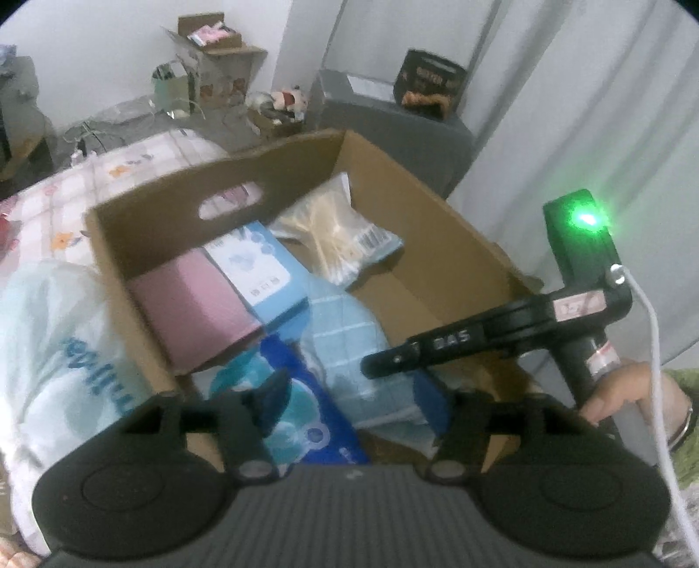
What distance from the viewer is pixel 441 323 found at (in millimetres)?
364

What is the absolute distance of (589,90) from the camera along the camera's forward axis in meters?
0.641

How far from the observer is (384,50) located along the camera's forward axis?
1.074 metres

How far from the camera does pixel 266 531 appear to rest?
0.040 metres

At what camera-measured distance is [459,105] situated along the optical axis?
103.6cm

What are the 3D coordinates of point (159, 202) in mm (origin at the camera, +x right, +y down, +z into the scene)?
(-161, -78, 225)

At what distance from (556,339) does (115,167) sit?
1.760ft

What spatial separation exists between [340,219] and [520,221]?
1.027 metres

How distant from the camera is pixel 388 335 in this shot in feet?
1.101

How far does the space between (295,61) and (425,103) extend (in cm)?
74.4

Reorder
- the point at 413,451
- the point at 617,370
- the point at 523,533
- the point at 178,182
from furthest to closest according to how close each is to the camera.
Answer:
1. the point at 413,451
2. the point at 178,182
3. the point at 617,370
4. the point at 523,533

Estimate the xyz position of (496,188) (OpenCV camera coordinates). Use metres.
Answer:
(0.504, -0.394, 1.052)

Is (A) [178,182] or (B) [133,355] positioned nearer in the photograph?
(B) [133,355]

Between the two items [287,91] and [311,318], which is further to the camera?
[287,91]

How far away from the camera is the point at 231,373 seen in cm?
21.9

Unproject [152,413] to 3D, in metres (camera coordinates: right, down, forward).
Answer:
(-0.059, 0.034, 0.077)

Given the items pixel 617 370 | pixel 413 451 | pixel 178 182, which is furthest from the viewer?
pixel 413 451

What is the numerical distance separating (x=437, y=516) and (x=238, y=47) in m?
1.667

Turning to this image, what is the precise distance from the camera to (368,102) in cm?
86.7

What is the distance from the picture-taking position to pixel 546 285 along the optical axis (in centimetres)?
113.3

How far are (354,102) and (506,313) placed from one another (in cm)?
89.9

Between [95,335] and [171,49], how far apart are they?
1.778 meters

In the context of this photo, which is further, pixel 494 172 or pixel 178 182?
pixel 494 172
